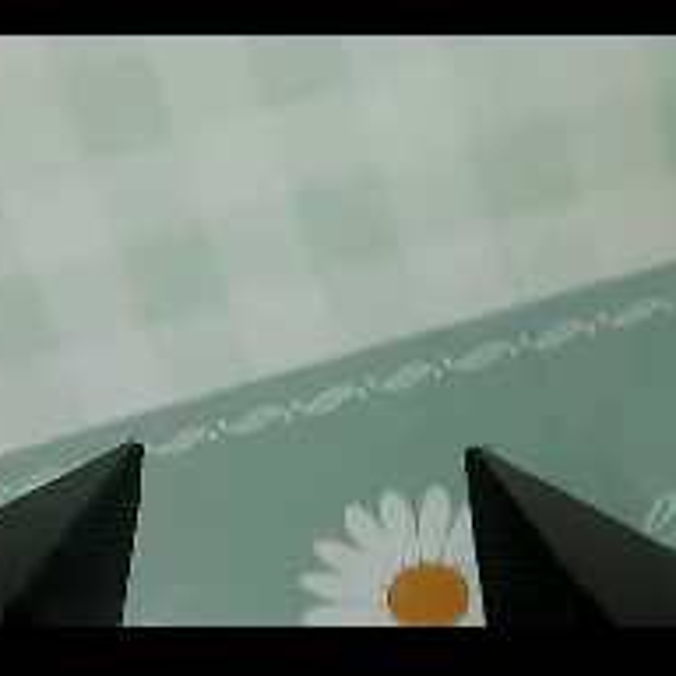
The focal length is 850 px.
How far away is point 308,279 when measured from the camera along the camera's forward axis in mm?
364

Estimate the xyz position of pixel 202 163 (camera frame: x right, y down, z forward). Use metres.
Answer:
(-0.057, -0.073, 0.354)

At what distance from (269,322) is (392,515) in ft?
0.347

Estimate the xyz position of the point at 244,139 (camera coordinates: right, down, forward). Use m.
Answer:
(-0.039, -0.083, 0.352)

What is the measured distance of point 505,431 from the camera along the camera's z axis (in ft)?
1.246

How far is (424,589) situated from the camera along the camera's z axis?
39.5 centimetres

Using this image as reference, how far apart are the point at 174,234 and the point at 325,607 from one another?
187mm

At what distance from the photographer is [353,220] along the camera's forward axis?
1.180 ft

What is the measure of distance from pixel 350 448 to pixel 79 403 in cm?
12.3

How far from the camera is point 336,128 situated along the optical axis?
0.353 m

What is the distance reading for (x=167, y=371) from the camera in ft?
1.216

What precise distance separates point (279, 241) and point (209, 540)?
0.466 ft

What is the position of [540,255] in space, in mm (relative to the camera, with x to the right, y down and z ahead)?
(87, -35, 365)

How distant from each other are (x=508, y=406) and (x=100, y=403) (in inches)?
7.15

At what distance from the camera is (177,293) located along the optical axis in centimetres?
36.4

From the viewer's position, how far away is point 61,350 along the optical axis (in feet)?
1.206

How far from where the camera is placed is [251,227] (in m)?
0.359

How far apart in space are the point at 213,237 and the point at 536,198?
0.138 metres
